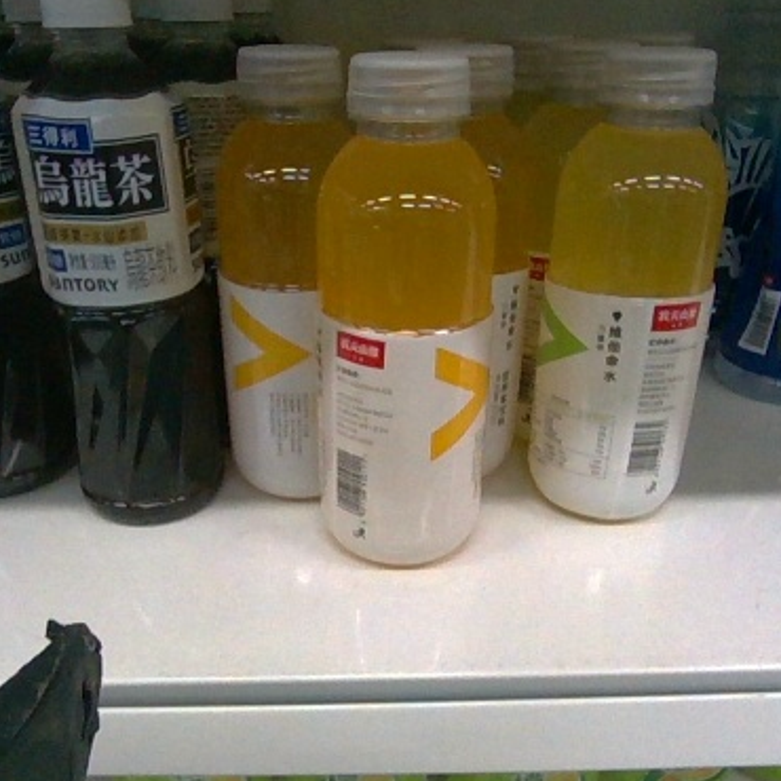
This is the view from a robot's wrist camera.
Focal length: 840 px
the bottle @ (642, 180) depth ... 30.0cm
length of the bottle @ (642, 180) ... 18.3cm
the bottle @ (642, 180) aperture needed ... 6.2cm
